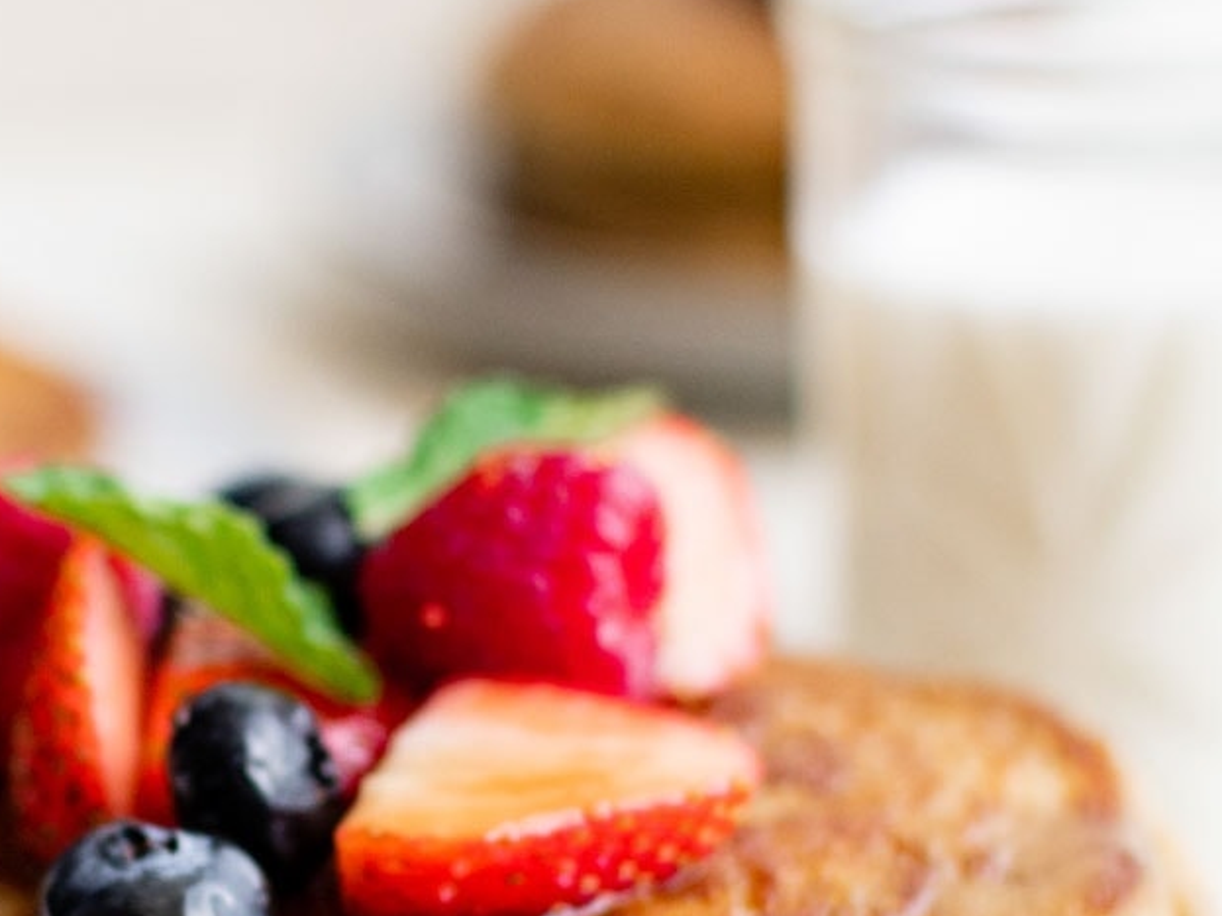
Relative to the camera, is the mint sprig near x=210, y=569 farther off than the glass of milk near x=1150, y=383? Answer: No.
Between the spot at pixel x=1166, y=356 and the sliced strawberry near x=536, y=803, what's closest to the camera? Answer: sliced strawberry near x=536, y=803
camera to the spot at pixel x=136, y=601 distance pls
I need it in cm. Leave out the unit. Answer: 40.4
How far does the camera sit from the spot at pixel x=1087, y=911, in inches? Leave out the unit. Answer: 15.0
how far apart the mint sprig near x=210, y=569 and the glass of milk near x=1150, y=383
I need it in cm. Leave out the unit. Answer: 11.8
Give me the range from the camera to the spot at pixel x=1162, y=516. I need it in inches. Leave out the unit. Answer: 19.2
